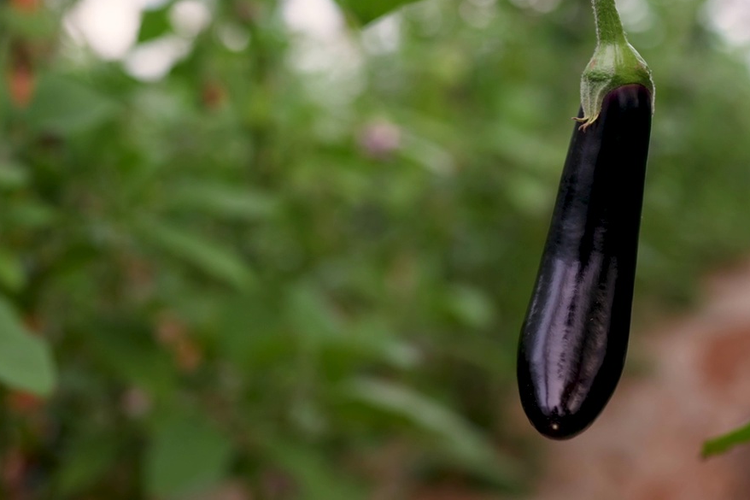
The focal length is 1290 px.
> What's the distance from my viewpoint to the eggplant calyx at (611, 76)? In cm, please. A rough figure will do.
59 cm
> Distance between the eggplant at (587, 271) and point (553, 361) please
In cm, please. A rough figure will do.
4 cm
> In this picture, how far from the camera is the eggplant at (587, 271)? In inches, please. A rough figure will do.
23 in
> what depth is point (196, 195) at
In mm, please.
1424 mm
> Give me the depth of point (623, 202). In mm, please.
592 mm
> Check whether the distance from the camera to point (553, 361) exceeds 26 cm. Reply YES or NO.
YES
